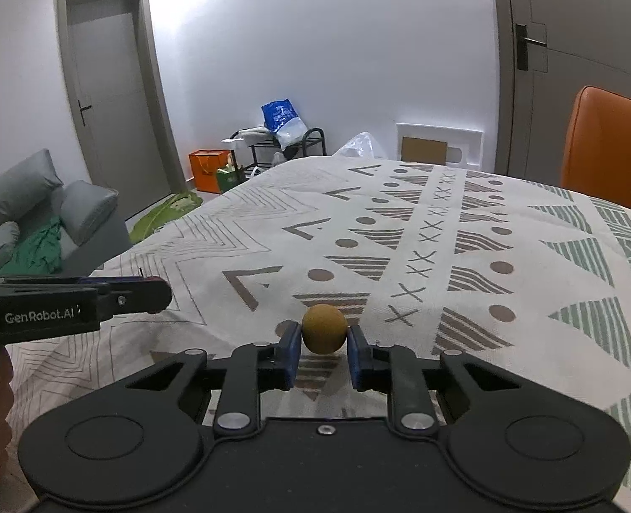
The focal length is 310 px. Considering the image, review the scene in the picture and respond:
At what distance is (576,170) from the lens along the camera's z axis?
39.0 centimetres

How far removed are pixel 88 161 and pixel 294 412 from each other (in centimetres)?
262.1

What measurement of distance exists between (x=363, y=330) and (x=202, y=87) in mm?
2519

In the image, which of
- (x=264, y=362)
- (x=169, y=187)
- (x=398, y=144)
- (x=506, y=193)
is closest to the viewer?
(x=264, y=362)

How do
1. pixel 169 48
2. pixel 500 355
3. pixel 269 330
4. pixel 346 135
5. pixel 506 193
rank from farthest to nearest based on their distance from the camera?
1. pixel 169 48
2. pixel 346 135
3. pixel 506 193
4. pixel 269 330
5. pixel 500 355

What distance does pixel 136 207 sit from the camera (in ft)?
7.79

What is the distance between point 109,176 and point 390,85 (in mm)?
2178

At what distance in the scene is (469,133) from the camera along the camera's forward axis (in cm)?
133.2

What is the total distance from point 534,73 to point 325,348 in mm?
1581

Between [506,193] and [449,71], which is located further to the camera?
[449,71]

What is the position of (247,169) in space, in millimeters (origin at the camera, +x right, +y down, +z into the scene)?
(-494, -627, 2187)

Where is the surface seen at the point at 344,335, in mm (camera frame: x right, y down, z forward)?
(13, 35, 137)

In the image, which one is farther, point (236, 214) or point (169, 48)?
point (169, 48)

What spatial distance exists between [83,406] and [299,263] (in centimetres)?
19.5

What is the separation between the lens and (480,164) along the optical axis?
1.38 m

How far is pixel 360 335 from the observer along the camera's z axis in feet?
0.39

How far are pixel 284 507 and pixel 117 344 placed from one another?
209mm

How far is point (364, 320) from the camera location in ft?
0.61

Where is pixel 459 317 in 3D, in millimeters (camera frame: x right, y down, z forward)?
(86, 36, 172)

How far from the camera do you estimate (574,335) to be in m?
0.14

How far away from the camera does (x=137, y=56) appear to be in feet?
6.32

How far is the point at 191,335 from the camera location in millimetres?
194

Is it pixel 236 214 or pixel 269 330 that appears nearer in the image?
pixel 269 330
